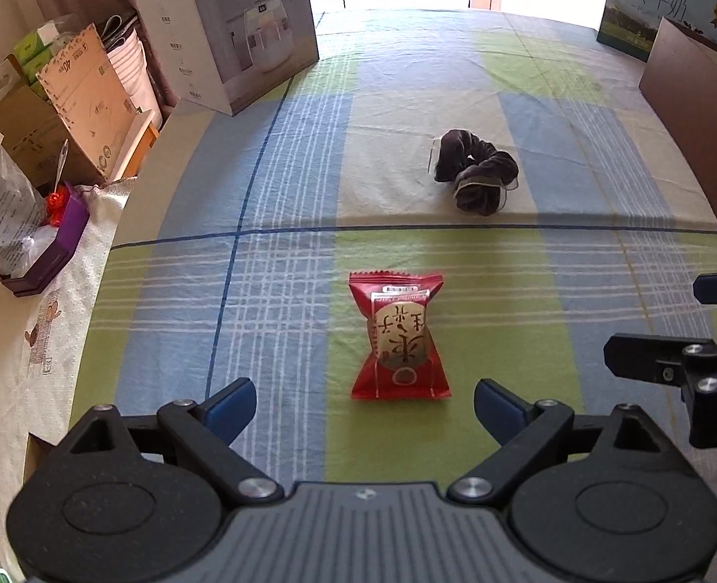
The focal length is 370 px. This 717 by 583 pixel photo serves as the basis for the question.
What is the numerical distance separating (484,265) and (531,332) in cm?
5.3

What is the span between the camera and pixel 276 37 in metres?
0.296

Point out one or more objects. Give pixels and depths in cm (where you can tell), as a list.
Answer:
- milk carton box (678, 16)
- dark brown velvet scrunchie (474, 172): 20.8 cm
- red snack packet (398, 342): 17.8 cm

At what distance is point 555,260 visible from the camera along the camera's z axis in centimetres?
21.9

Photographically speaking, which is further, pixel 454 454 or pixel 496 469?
pixel 454 454

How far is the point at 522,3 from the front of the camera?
1088mm

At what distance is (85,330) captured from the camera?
0.539 meters

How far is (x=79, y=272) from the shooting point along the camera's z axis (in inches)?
23.92

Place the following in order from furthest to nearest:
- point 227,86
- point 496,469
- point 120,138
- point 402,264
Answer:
point 120,138
point 227,86
point 402,264
point 496,469

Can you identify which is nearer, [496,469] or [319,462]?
[496,469]

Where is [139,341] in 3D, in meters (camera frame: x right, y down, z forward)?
(-0.149, 0.034, 0.217)

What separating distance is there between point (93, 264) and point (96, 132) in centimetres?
45.3

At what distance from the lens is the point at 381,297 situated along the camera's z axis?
18.7 centimetres

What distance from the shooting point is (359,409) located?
187 millimetres

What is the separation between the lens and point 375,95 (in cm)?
31.7

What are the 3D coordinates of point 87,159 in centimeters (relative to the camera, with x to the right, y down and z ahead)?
(-70.7, -34.4, 71.9)

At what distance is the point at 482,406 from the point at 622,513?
0.267ft

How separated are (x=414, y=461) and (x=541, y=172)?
23.1 centimetres
